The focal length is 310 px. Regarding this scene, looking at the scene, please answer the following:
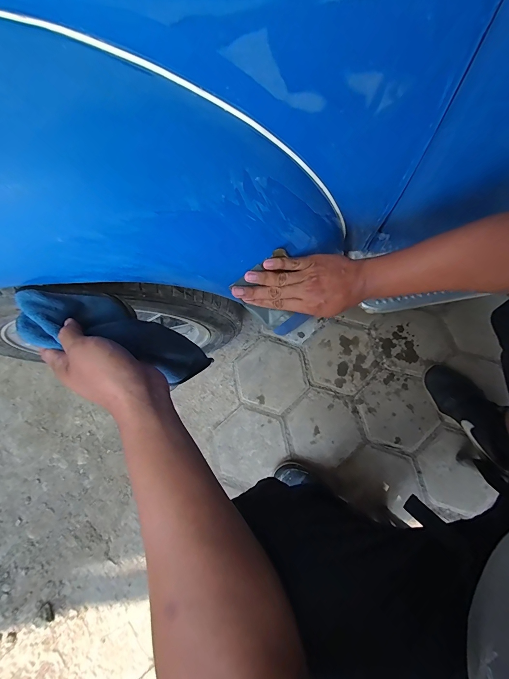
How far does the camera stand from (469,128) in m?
0.405

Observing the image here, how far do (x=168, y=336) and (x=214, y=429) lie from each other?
470 millimetres

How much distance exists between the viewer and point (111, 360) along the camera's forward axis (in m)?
0.307

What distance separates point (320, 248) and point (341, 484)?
59.5 centimetres

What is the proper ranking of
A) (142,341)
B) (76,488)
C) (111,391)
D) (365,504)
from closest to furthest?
1. (111,391)
2. (142,341)
3. (365,504)
4. (76,488)

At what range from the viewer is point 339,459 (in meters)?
0.824

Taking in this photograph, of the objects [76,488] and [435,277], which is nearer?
[435,277]

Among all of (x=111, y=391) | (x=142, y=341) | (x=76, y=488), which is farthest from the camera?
(x=76, y=488)

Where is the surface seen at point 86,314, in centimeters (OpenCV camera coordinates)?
(-21.2, -3.1, 39.0)

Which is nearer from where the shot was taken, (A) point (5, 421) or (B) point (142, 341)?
(B) point (142, 341)

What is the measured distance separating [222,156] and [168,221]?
4.02 inches

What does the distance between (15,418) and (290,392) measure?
83.0 cm

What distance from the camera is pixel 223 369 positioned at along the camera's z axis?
35.68 inches

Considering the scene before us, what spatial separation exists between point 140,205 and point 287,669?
44.1 cm

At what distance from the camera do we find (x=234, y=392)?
88.6 cm

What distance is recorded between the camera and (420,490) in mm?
786

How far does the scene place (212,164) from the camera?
36.5cm

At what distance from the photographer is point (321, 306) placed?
0.488 metres

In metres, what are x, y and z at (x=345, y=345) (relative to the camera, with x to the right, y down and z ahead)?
(0.262, 0.016, 0.891)

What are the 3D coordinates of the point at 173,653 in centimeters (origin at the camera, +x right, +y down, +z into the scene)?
(-5.8, 22.6, 22.3)

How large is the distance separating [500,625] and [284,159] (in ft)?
1.760

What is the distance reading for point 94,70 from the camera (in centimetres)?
31.9

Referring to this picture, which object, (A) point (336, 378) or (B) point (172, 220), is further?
(A) point (336, 378)
